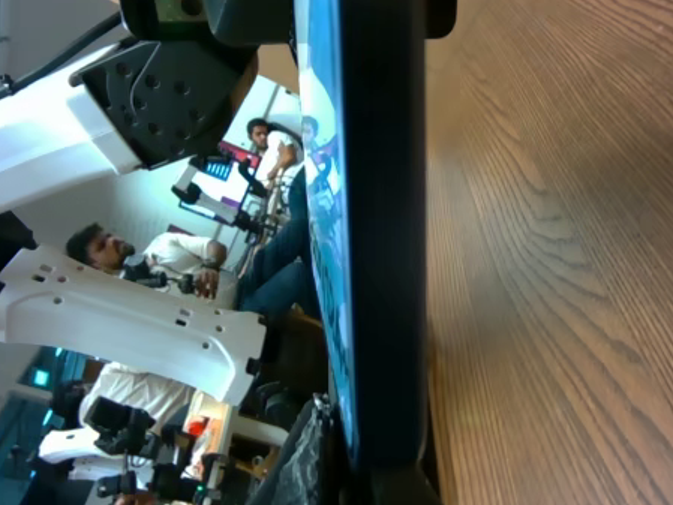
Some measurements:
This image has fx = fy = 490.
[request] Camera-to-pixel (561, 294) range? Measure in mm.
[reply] 344 millimeters
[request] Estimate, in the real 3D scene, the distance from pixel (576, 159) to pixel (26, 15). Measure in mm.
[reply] 4331 millimeters
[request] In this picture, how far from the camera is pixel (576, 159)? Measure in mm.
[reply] 383 millimeters
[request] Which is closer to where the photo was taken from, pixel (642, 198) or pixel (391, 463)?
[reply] Pixel (391, 463)
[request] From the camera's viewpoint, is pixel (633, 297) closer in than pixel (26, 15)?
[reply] Yes
